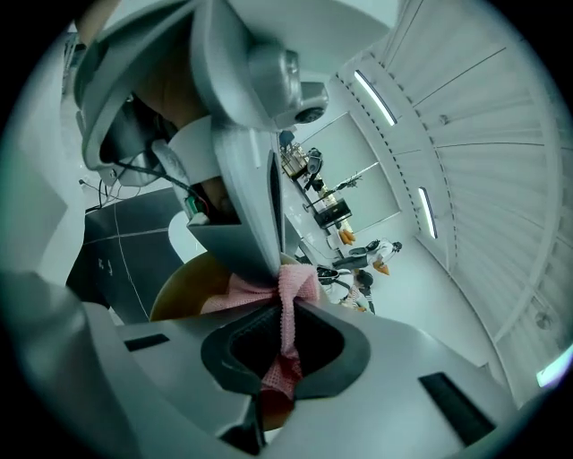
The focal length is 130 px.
Q: Tell me the distance between point (296, 219) and point (339, 157). Measure in m.
A: 2.23
Q: What's the distance to point (343, 213) from the camera position, in m?
A: 3.72
Q: What's the z-distance of point (296, 219) from the camera, in m?
A: 3.23
Q: Tell me if point (339, 157) is nearer to the camera than 2 meters. (yes/no)
A: No
Q: Work out how far point (360, 151) is from the camera's viewpoint. Measure in m.
A: 3.24
Q: Any idea how far point (343, 213) is from point (320, 258), in m?
A: 1.51
